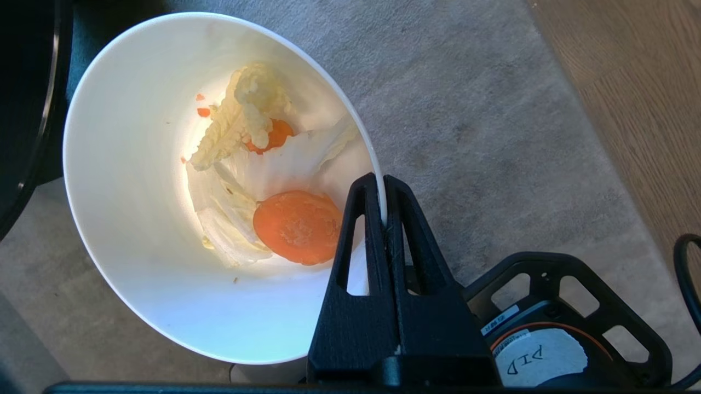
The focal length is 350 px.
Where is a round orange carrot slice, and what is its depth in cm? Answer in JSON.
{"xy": [298, 215], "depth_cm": 15.2}
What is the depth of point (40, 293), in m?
0.932
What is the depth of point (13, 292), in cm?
94.2
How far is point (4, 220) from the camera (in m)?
0.393
